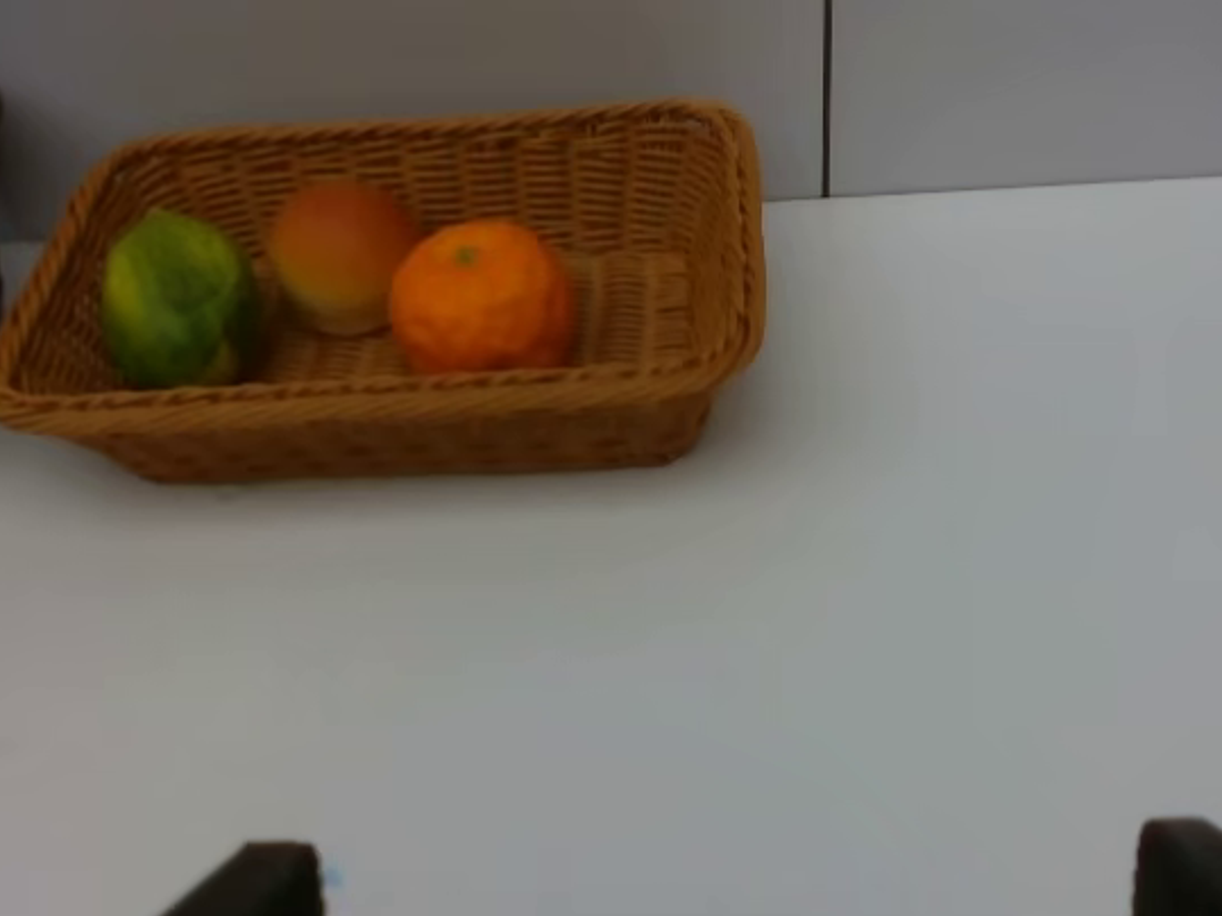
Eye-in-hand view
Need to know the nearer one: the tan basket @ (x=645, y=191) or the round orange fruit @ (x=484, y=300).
The round orange fruit
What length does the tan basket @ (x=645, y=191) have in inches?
11.7 inches
